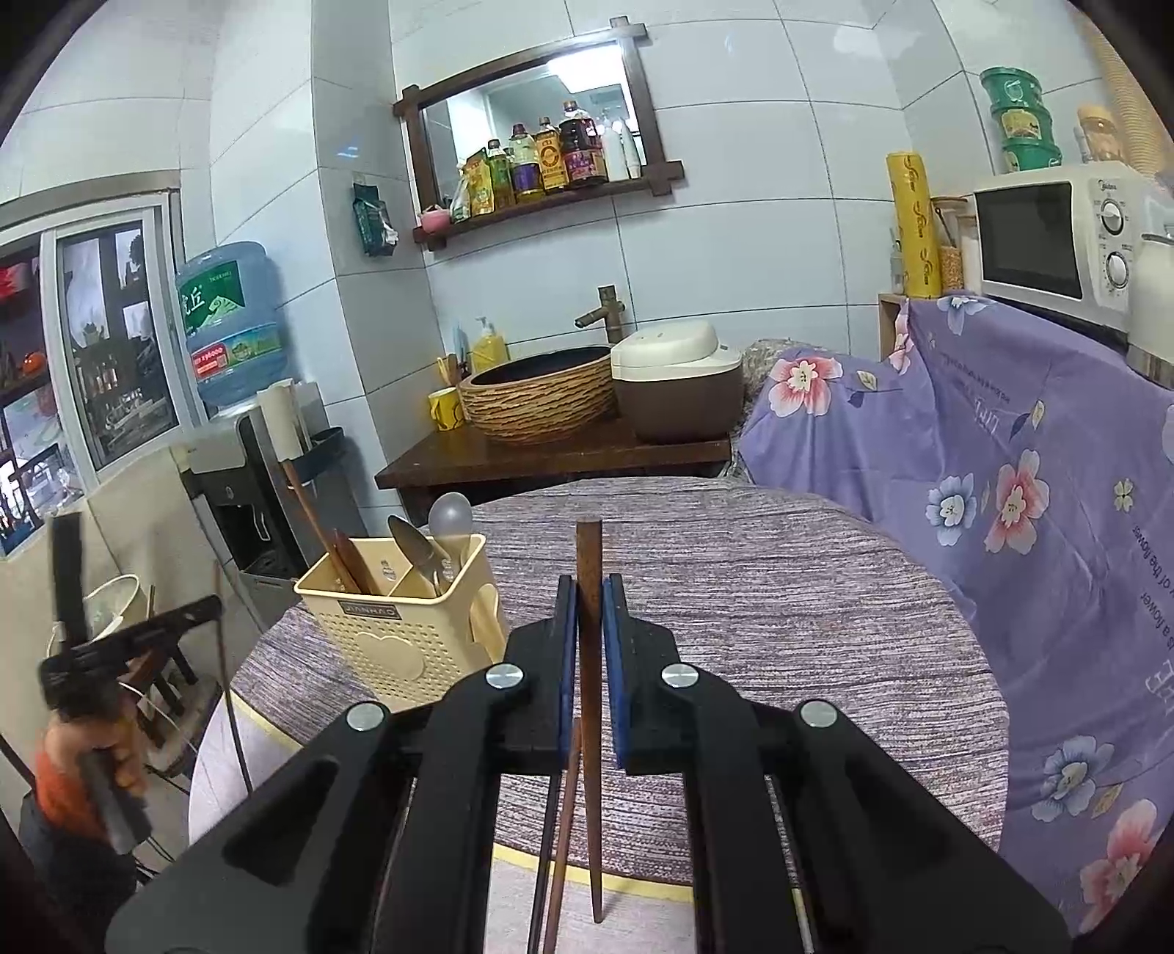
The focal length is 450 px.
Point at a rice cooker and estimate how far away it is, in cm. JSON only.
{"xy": [679, 382], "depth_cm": 72.4}
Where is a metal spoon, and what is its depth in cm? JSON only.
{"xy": [450, 518], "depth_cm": 30.1}
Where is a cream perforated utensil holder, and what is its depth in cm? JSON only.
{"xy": [409, 643], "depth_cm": 26.4}
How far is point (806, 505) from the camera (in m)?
0.50
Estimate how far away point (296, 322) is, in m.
0.93
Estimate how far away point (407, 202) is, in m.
1.11
